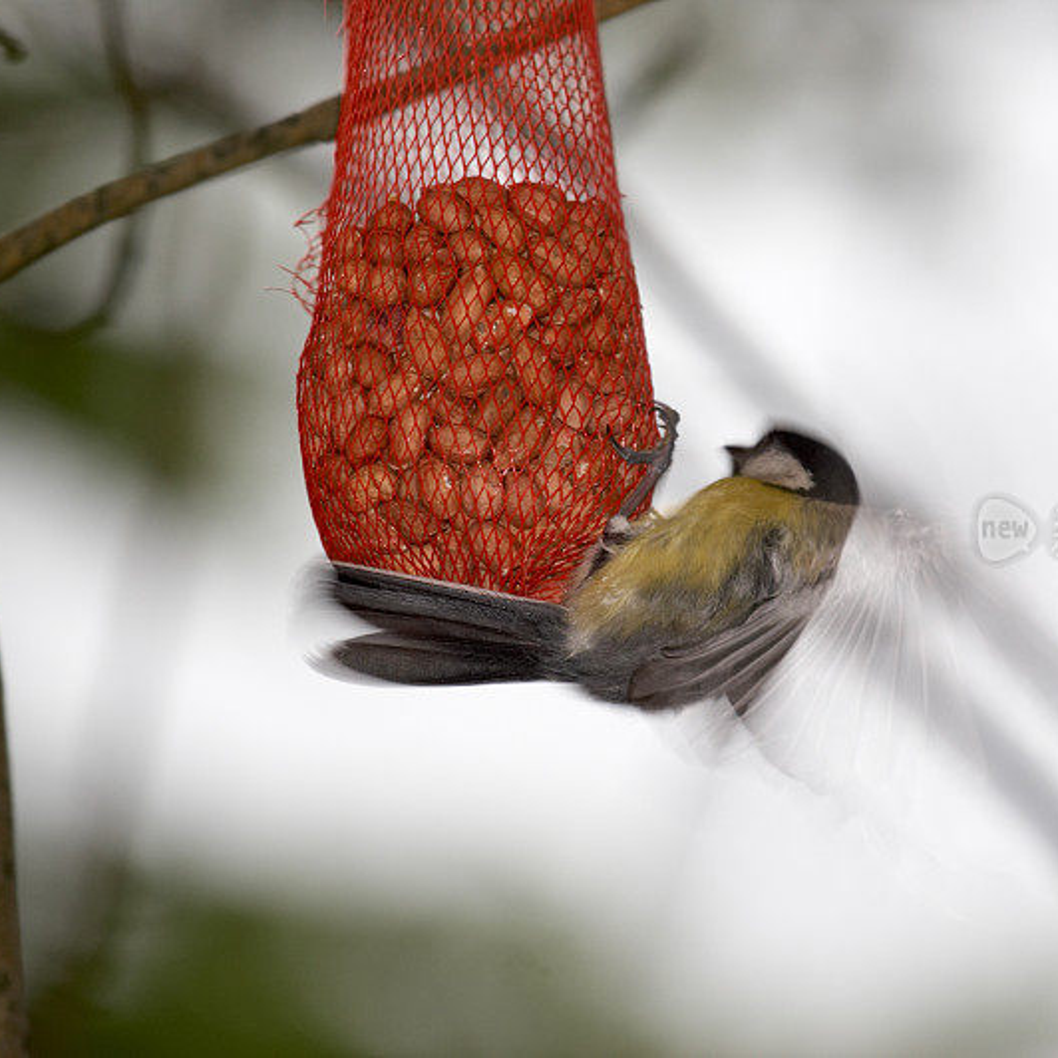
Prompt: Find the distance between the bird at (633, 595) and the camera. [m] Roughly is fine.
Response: 0.58m from the camera.

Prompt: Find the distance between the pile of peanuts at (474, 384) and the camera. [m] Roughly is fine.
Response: 0.54m from the camera.

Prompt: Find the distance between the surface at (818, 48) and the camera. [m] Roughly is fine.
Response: 0.87m from the camera.

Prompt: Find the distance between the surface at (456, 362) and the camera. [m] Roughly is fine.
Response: 0.54m from the camera.

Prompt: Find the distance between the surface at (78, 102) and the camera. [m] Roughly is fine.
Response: 0.85m from the camera.

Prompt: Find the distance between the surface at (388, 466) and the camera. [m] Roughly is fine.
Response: 0.54m from the camera.

